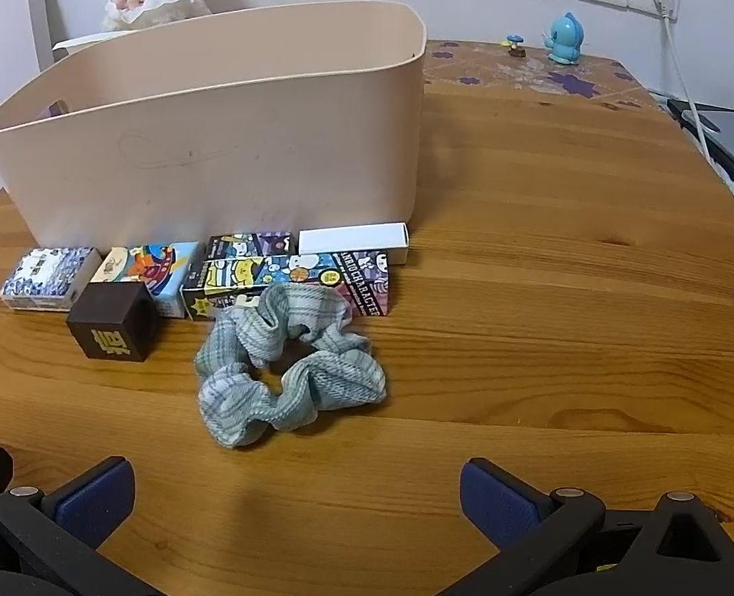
distance pixel column 396, row 298 to pixel column 443, row 460 (centimetres):
10.2
more distant: pixel column 348, row 157 or pixel column 241, row 341:
pixel column 348, row 157
farther item, pixel column 571, row 350 vs pixel column 320, row 466:
pixel column 571, row 350
pixel column 443, row 460 distance to camera (centimetres):
21.3
pixel column 91, row 564 z distance from camera (centimetres):
5.8
lens-to-pixel column 396, row 298 distance (centimetres):
28.6
straight-line distance pixel column 241, row 341 to pixel column 91, row 564 (centimetres):
16.6
